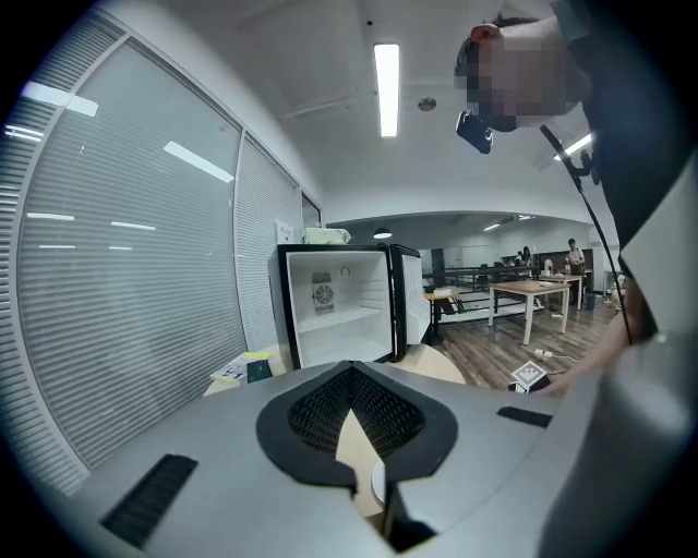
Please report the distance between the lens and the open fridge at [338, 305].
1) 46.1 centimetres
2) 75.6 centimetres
2
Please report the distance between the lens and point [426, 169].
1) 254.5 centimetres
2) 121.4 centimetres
1
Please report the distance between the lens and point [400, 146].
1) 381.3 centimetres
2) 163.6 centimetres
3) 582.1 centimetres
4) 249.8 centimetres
4
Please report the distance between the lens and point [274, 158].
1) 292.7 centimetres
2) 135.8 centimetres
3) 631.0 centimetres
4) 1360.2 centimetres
2
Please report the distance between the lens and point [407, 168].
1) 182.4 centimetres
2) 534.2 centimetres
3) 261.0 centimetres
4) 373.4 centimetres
3
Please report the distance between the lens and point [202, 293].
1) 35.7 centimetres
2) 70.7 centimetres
2
